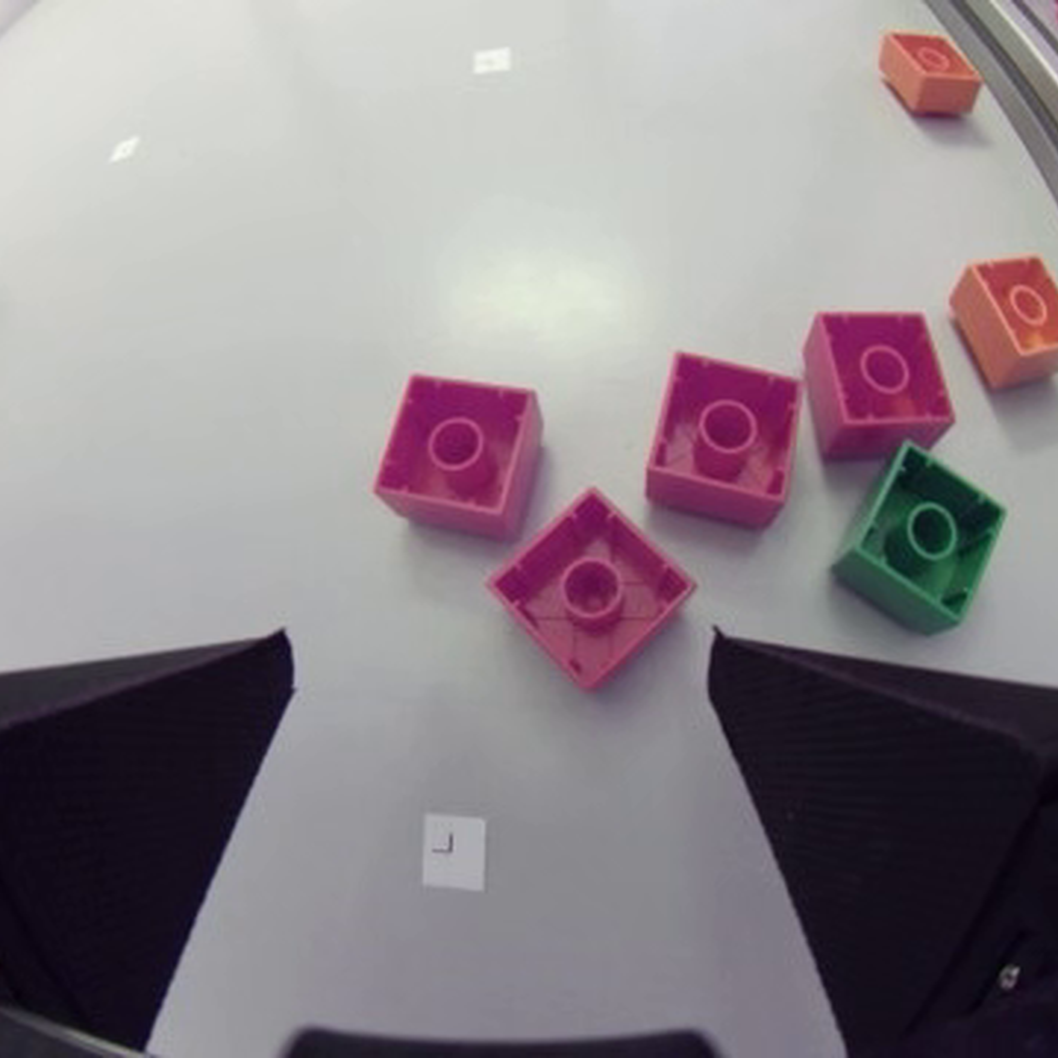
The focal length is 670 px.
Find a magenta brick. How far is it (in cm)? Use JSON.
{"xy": [595, 589], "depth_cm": 14.4}
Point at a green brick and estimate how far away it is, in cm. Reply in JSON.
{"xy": [921, 539], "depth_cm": 13.6}
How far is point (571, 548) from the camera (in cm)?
14.7
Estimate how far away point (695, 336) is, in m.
0.177
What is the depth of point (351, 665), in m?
0.161
